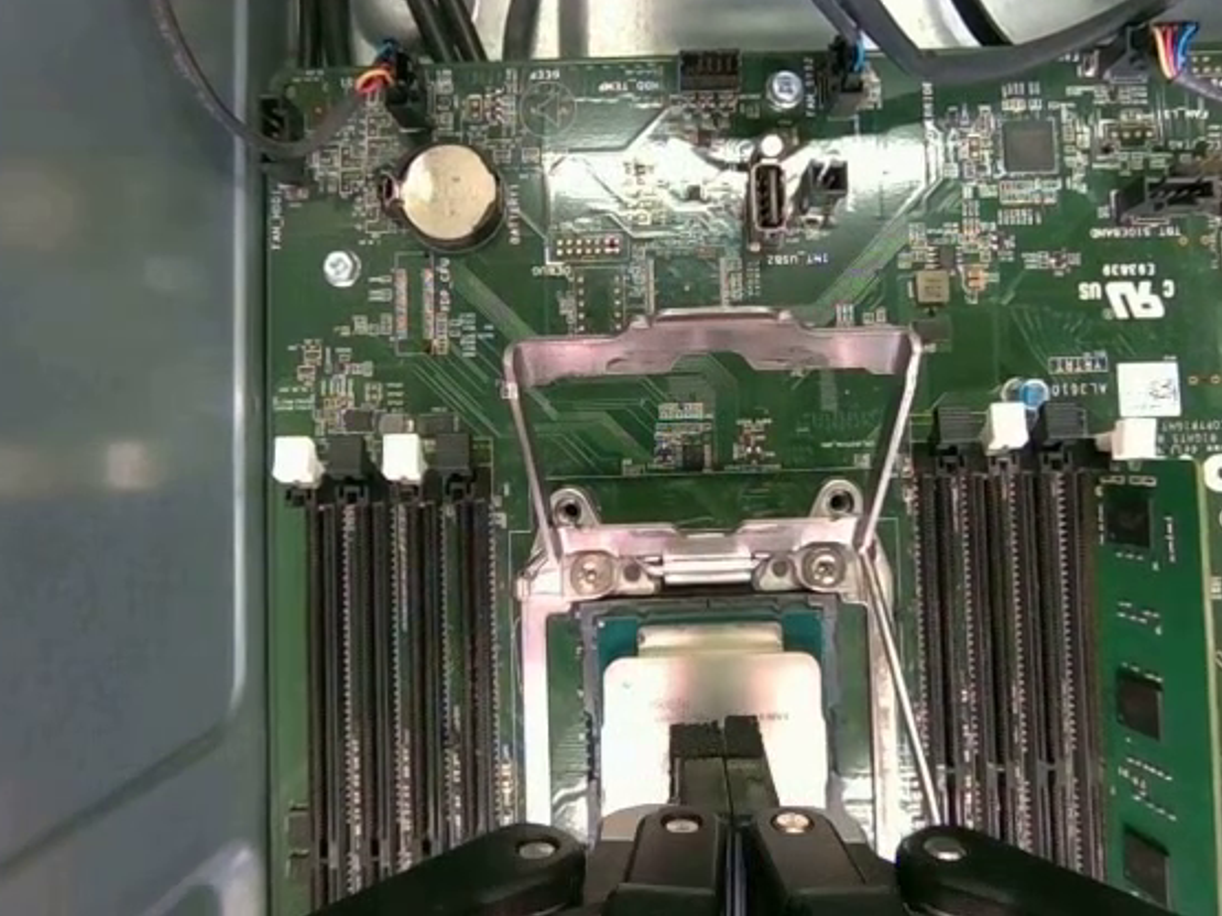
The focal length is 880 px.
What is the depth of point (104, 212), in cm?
13.5
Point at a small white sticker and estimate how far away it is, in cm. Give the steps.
Pixel: (1148, 386)
Opposite edges: (1117, 389), (1179, 389)
Size in pixels = 1179 - 1117 = 62 px
Physical size: about 1.3 cm
Distance from the camera = focal length * physical size / size in pixels = 880 * 1.3 / 62 = 18.5 cm
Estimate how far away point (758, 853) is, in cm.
10.4
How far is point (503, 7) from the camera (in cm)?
20.4
